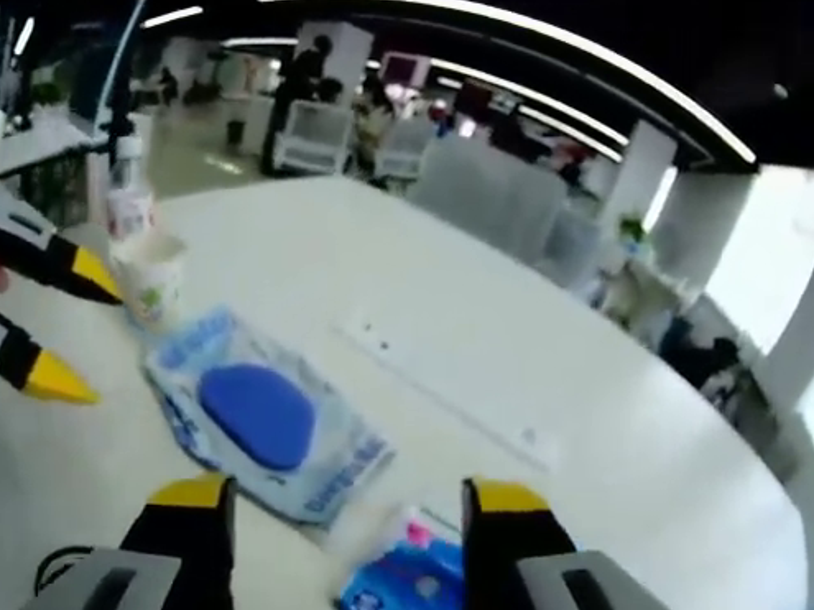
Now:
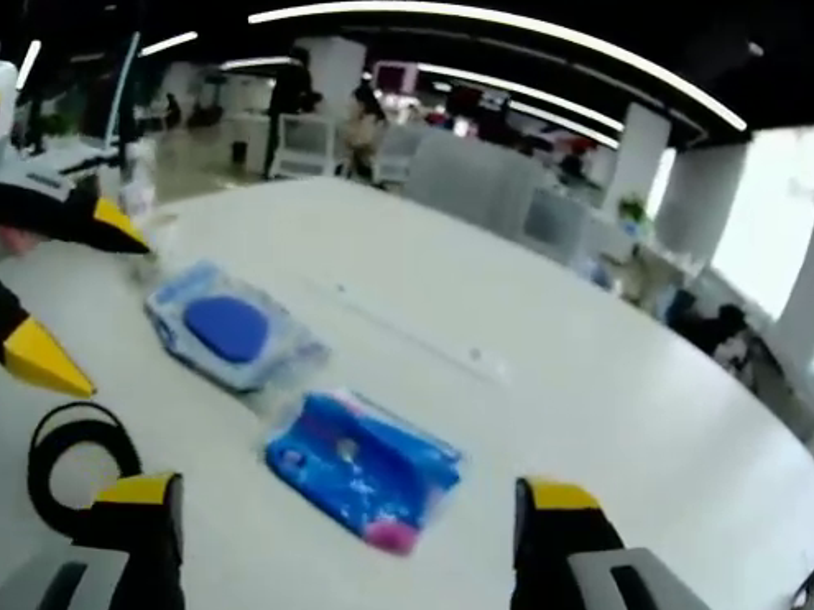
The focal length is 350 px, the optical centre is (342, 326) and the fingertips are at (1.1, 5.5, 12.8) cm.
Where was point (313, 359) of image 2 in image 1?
[373, 463]
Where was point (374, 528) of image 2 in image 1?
out of view
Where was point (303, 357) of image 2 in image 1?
[363, 463]
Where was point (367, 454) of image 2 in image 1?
[448, 592]
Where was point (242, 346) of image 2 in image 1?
[284, 448]
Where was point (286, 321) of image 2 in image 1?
[333, 405]
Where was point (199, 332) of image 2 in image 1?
[224, 422]
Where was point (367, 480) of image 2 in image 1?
out of view
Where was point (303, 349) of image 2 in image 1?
[360, 450]
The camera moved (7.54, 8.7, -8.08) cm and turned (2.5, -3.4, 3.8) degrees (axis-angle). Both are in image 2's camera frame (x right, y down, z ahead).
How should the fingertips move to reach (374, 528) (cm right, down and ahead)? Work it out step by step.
Same point in image 1: out of view, so can't triangulate
Estimated depth ≈ 20.7 cm
Right of the camera ≈ 2.1 cm
Down from the camera ≈ 13.7 cm
Offset = (right, down, depth) - fingertips = (2.1, 13.7, 20.7) - (1.1, 5.5, 12.8) = (1.0, 8.2, 7.9) cm
Would the fingertips close on that exact spot? no
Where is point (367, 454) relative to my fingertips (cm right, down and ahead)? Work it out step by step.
Same point in image 1: (448, 592)
Lens distortion: too large to triangulate
Estimated depth ≈ 24.6 cm
Right of the camera ≈ 1.8 cm
Down from the camera ≈ 9.5 cm
Offset = (right, down, depth) - fingertips = (1.8, 9.5, 24.6) - (1.1, 5.5, 12.8) = (0.7, 4.0, 11.8) cm
Would the fingertips close on that exact spot? no
